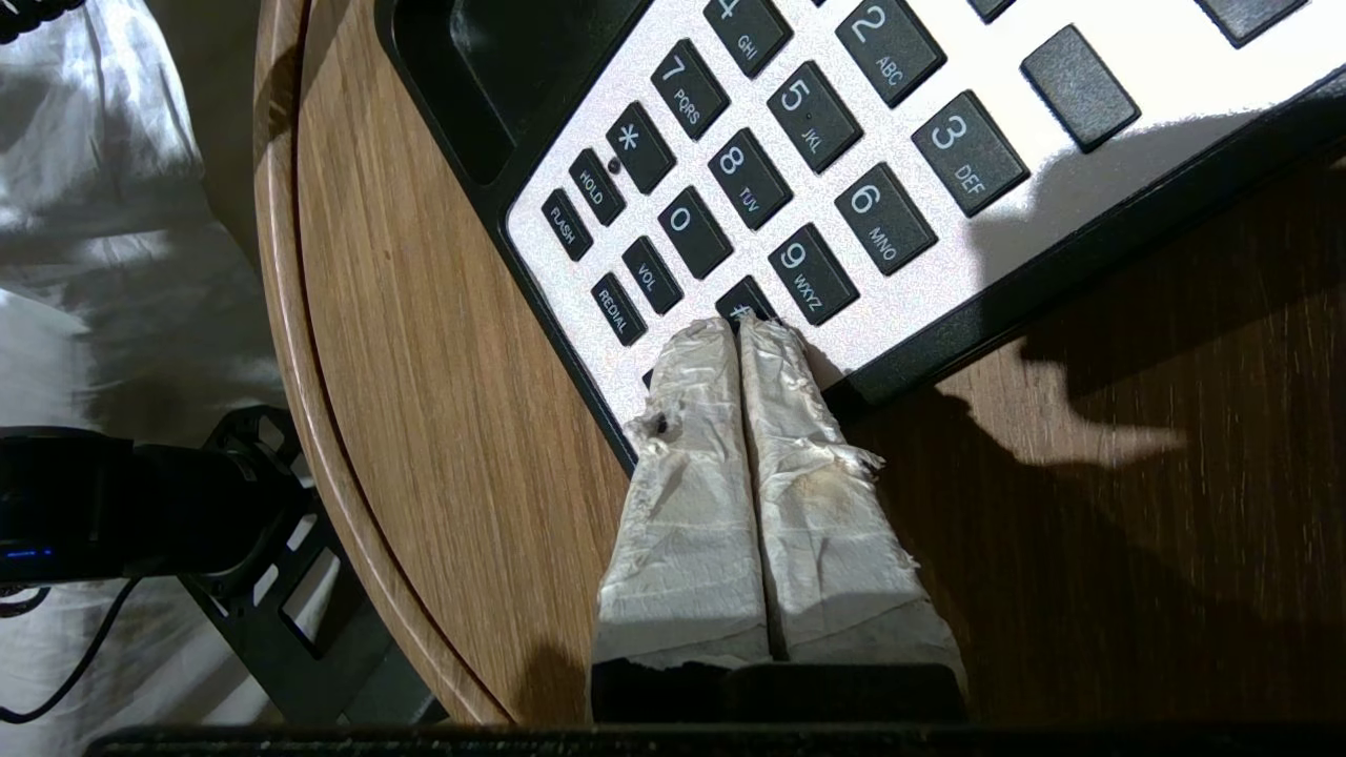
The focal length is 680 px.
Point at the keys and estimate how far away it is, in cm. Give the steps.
Position in the image: (810, 116)
Opposite edges: (787, 80), (840, 154)
Apparent size = √((840 - 787)² + (154 - 80)²) = 91 px
Physical size ≈ 1.5 cm
Distance = focal length · physical size / apparent size = 680 · 1.5 / 91 = 11.2 cm
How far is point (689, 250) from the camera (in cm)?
12.9
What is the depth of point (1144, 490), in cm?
12.8
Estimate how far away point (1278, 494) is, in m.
0.117
